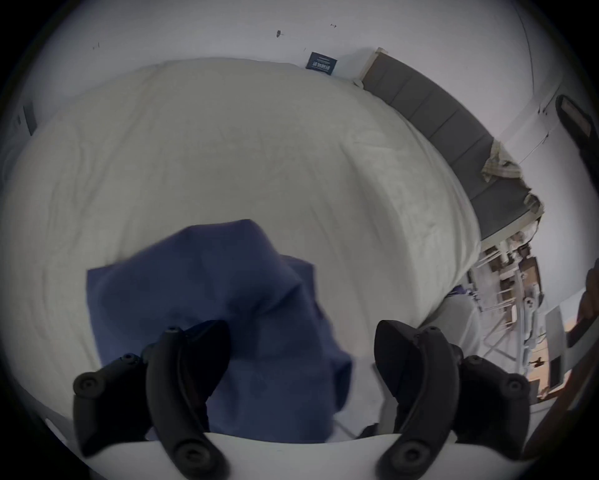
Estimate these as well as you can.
Determine whether the spot at pixel (289, 85) is located at a distance greater than 20 centimetres from the camera. Answer yes or no.
=> Yes
Between the spot at pixel (451, 276) and the spot at pixel (385, 156), what's the distance? Report lengths in centimeters.
=> 34.1 centimetres
Camera distance of the spot at pixel (225, 221)? Report lengths in centimeters.
=> 19.2 centimetres
From where the camera is, is the spot at pixel (216, 159) the more distant one compared to the spot at pixel (451, 276)? Answer yes or no.
=> No
the spot at pixel (385, 156) or the spot at pixel (321, 234) nearer to camera
=> The spot at pixel (321, 234)
